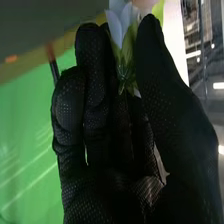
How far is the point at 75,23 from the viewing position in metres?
0.231

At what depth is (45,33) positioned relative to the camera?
0.684 ft

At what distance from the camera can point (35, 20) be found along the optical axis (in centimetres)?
17.4

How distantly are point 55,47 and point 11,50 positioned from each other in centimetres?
9.1

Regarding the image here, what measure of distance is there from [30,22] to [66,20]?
58 mm

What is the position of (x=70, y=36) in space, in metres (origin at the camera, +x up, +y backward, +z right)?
(0.098, -0.263, -0.100)

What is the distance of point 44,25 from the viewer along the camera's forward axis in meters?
0.191

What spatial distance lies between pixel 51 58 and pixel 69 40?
91 millimetres

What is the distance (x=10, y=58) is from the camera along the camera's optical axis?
208 millimetres

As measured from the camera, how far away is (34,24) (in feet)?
0.588

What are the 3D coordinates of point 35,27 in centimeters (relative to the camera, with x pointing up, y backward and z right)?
(7.8, -18.5, -12.8)

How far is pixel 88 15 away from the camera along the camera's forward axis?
0.233 meters

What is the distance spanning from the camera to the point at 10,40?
0.177 m
